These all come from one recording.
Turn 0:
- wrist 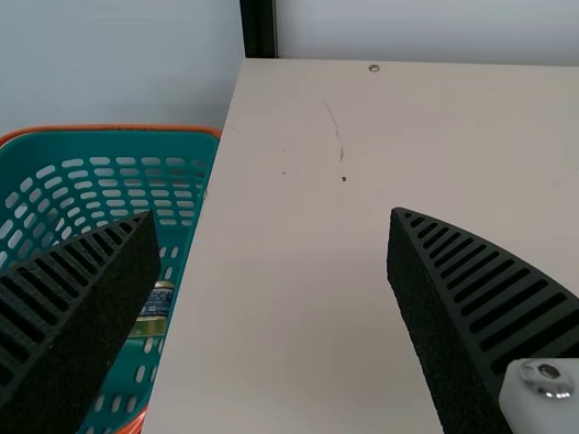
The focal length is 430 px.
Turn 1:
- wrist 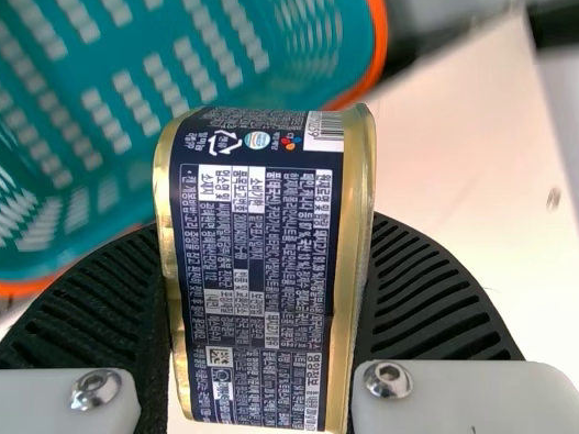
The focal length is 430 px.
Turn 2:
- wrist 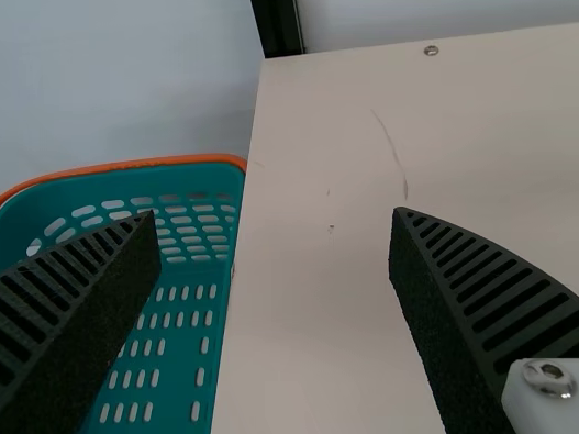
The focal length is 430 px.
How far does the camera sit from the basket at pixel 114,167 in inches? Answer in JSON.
{"result_in": 18.4}
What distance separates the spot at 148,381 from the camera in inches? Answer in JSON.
{"result_in": 19.9}
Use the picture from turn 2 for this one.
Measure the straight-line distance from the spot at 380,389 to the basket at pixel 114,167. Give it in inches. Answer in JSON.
{"result_in": 14.3}
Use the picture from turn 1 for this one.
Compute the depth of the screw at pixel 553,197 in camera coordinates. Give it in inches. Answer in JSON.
{"result_in": 15.5}
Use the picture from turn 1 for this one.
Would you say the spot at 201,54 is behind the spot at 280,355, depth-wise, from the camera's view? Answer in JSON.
{"result": true}
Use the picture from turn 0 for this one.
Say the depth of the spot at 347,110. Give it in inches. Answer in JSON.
{"result_in": 18.9}
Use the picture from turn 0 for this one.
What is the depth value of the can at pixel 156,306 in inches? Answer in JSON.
{"result_in": 20.3}
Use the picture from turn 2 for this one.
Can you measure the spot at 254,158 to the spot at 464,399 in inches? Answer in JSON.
{"result_in": 12.0}
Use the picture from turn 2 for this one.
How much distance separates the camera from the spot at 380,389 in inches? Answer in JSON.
{"result_in": 9.6}
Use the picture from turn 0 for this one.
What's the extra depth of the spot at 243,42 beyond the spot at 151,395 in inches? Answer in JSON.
{"result_in": 10.7}
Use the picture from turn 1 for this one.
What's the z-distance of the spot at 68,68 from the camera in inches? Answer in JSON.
{"result_in": 17.6}
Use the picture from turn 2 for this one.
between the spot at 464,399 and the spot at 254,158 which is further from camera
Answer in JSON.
{"result": "spot at 254,158"}
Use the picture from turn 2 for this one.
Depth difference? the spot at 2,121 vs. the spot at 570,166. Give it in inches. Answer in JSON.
{"result_in": 11.7}
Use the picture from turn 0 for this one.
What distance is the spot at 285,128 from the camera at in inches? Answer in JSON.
{"result_in": 18.1}
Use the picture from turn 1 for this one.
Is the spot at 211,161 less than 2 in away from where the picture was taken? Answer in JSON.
{"result": false}
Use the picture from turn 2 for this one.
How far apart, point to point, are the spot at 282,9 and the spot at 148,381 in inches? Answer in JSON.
{"result_in": 17.2}
